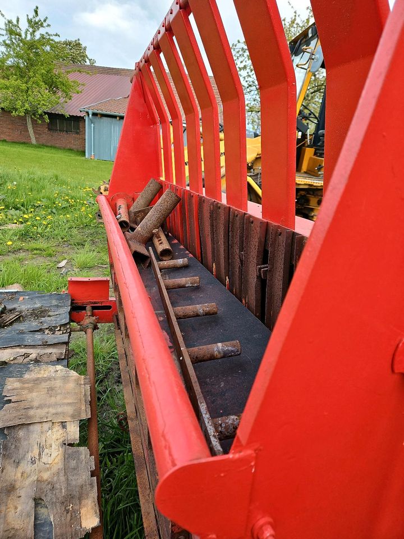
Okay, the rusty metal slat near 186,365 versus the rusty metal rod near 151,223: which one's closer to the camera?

Of the rusty metal slat near 186,365 and the rusty metal rod near 151,223, the shallower in depth is the rusty metal slat.

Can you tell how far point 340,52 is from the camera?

The camera is separated from point 340,52 by 43.3 inches.

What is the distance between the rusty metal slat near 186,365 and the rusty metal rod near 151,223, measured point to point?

Straight-line distance, the rusty metal slat near 186,365 to the rusty metal rod near 151,223: 36.8 inches.

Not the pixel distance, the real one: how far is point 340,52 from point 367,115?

The vector from point 340,52 to point 367,115 has a length of 14.6 inches.

